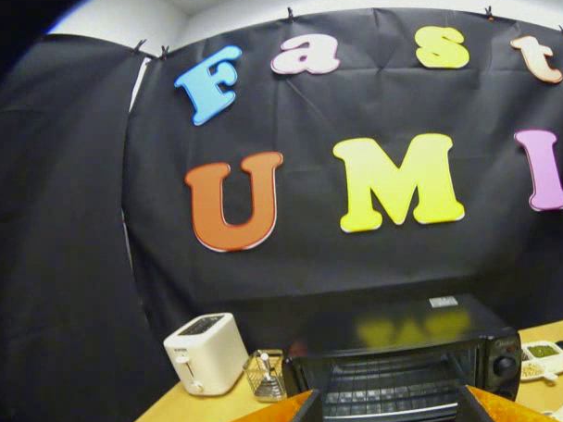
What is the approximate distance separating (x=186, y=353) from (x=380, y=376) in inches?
15.16

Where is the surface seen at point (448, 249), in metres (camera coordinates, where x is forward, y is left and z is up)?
(0.630, -0.404, -0.099)

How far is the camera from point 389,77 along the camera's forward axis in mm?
763

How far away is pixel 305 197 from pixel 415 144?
1.071 feet

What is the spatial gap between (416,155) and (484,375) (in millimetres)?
615

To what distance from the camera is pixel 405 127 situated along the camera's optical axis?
0.73 m

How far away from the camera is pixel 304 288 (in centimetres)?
71.9

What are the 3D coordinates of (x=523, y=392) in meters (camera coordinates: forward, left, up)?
(0.267, -0.371, -0.334)

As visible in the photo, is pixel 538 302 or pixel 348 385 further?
pixel 538 302

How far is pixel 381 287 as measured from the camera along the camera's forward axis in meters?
0.66

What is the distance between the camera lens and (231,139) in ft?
2.82

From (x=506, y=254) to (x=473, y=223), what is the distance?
0.13 metres

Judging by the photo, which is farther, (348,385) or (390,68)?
(390,68)

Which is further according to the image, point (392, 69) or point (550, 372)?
point (392, 69)

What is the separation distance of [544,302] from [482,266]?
24.9 centimetres

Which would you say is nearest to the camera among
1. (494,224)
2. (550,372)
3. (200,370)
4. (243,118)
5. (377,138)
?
(550,372)

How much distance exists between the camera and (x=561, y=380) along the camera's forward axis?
0.24 metres

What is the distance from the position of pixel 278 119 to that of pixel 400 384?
79.5cm

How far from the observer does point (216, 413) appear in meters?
0.44

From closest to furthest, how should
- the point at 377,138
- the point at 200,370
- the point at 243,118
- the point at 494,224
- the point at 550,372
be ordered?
the point at 550,372, the point at 200,370, the point at 494,224, the point at 377,138, the point at 243,118

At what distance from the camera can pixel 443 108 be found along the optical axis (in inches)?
28.07

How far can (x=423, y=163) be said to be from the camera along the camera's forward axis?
0.69 m

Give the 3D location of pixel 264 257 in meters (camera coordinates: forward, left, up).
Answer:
(0.763, 0.047, -0.134)
